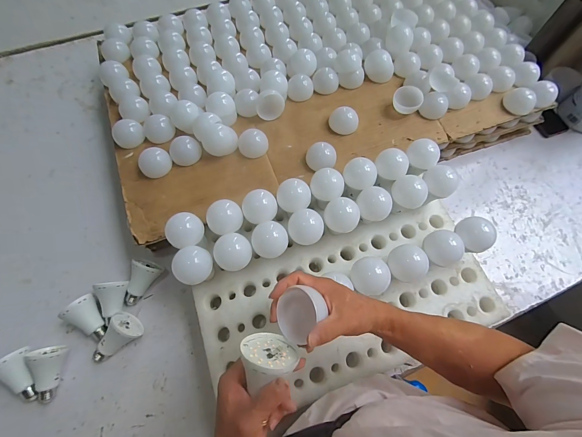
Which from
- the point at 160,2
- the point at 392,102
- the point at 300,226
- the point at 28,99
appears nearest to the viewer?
the point at 300,226

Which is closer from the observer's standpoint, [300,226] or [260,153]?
[300,226]

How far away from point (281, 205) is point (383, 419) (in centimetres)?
35.5

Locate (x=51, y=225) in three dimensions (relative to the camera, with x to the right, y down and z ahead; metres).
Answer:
(-0.552, 0.017, 0.659)

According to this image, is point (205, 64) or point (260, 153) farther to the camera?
point (205, 64)

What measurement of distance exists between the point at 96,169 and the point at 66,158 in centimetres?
8.5

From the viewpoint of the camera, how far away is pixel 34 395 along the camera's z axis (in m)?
0.519

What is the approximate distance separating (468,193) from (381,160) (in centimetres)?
30.4

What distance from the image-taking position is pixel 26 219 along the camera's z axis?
0.661 metres

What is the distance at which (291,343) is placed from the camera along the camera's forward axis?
0.342m

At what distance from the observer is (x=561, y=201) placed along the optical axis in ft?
2.318

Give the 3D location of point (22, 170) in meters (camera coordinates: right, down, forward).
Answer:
(-0.666, -0.118, 0.710)

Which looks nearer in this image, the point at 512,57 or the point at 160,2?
the point at 512,57

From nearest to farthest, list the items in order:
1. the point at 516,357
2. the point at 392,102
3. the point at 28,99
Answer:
the point at 516,357 → the point at 392,102 → the point at 28,99

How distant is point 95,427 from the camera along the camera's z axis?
1.702ft

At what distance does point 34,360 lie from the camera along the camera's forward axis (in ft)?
1.712

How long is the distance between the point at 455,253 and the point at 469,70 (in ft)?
1.658

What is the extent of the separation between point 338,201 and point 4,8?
4.566ft

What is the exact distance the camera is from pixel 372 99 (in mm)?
704

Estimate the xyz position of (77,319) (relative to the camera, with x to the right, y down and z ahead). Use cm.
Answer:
(-40.9, 19.3, 54.6)

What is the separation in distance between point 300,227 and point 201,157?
289mm

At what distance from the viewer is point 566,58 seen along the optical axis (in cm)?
79.5

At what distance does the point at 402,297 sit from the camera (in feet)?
1.896
